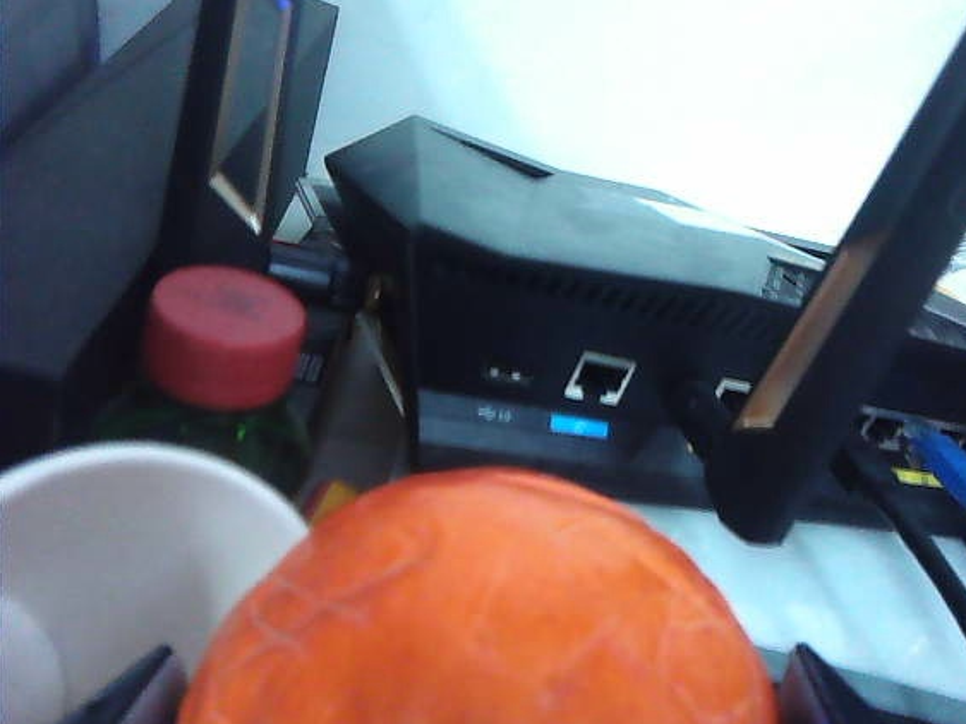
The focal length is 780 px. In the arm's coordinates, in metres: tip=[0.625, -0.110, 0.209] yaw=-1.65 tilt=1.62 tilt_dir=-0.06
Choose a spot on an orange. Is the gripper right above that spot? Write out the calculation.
Orange: pixel (479, 628)
Where the gripper would land: (484, 654)
Error right in the picture: about -0.002 m
Error up in the picture: about -0.012 m (measured parallel to the ground, though from here the point appears above the landing spot)
Picture right, in the arm's axes = (cos(yaw), sin(yaw)) = (cos(-1.65), sin(-1.65)) = (-0.079, -0.997)
Picture up, in the arm's axes = (-sin(yaw), cos(yaw)) = (0.997, -0.079)
Move = error right * picture right + error up * picture up = -0.002 * (-0.079, -0.997) + (-0.012) * (0.997, -0.079) = (-0.012, 0.003) m
Goal = tip + move = (0.625, -0.110) + (-0.012, 0.003) = (0.613, -0.107) m
Distance to move = sqrt((-0.012)^2 + 0.003^2) = 0.012 m
Lined up (within 0.02 m)? 0.012 < 0.02, so yes
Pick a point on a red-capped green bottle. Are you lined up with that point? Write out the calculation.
Red-capped green bottle: pixel (222, 345)
Where the gripper would land: (484, 654)
Error right in the picture: about -0.055 m
Error up in the picture: about 0.061 m
Picture right, in the arm's axes = (cos(yaw), sin(yaw)) = (cos(-1.65), sin(-1.65)) = (-0.079, -0.997)
Picture up, in the arm's axes = (-sin(yaw), cos(yaw)) = (0.997, -0.079)
Move = error right * picture right + error up * picture up = -0.055 * (-0.079, -0.997) + 0.061 * (0.997, -0.079) = (0.065, 0.050) m
Goal = tip + move = (0.625, -0.110) + (0.065, 0.050) = (0.690, -0.060) m
Distance to move = sqrt(0.065^2 + 0.050^2) = 0.082 m
Lined up (within 0.02 m)? 0.082 >= 0.02, so no
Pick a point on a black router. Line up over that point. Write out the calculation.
Black router: pixel (582, 318)
Where the gripper would land: (484, 654)
Error right in the picture: about 0.013 m
Error up in the picture: about 0.098 m
Picture right, in the arm's axes = (cos(yaw), sin(yaw)) = (cos(-1.65), sin(-1.65)) = (-0.079, -0.997)
Picture up, in the arm's axes = (-sin(yaw), cos(yaw)) = (0.997, -0.079)
Move = error right * picture right + error up * picture up = 0.013 * (-0.079, -0.997) + 0.098 * (0.997, -0.079) = (0.097, -0.021) m
Goal = tip + move = (0.625, -0.110) + (0.097, -0.021) = (0.722, -0.131) m
Distance to move = sqrt(0.097^2 + (-0.021)^2) = 0.099 m
Lined up already (within 0.02 m)? 0.099 >= 0.02, so no
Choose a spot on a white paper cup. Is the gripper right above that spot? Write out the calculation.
White paper cup: pixel (102, 544)
Where the gripper would land: (484, 654)
Error right in the picture: about -0.059 m
Error up in the picture: about 0.024 m
Picture right, in the arm's axes = (cos(yaw), sin(yaw)) = (cos(-1.65), sin(-1.65)) = (-0.079, -0.997)
Picture up, in the arm's axes = (-sin(yaw), cos(yaw)) = (0.997, -0.079)
Move = error right * picture right + error up * picture up = -0.059 * (-0.079, -0.997) + 0.024 * (0.997, -0.079) = (0.029, 0.057) m
Goal = tip + move = (0.625, -0.110) + (0.029, 0.057) = (0.654, -0.053) m
Distance to move = sqrt(0.029^2 + 0.057^2) = 0.064 m
Lined up (within 0.02 m)? 0.064 >= 0.02, so no
